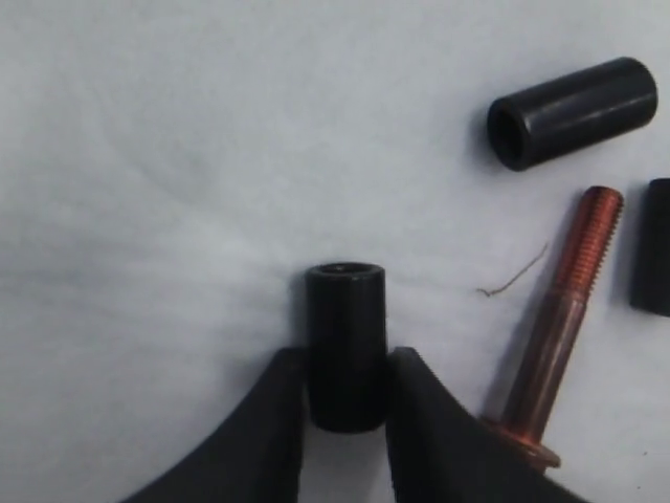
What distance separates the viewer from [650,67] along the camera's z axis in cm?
14.2

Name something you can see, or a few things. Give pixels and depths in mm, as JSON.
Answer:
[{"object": "white cloth", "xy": [158, 157], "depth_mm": 119}]

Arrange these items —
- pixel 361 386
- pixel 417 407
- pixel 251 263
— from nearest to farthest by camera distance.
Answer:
pixel 417 407 < pixel 361 386 < pixel 251 263

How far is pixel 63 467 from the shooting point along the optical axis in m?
0.123

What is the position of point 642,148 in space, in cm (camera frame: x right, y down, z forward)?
(8.4, -2.3, 14.4)

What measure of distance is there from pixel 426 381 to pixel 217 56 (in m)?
0.084

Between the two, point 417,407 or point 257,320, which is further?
point 257,320

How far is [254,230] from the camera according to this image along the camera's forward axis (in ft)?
0.411

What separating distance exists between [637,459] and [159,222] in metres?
0.146

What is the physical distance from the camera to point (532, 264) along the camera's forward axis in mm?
141

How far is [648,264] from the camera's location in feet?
0.434

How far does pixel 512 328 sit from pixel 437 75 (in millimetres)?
71

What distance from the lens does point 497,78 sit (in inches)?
5.25

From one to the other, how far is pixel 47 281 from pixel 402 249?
8.4 cm

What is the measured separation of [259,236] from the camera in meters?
0.126

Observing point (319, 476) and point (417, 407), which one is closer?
point (417, 407)

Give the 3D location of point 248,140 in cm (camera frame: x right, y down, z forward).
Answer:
(-2.2, -2.1, 12.2)

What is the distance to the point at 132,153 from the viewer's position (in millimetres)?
117
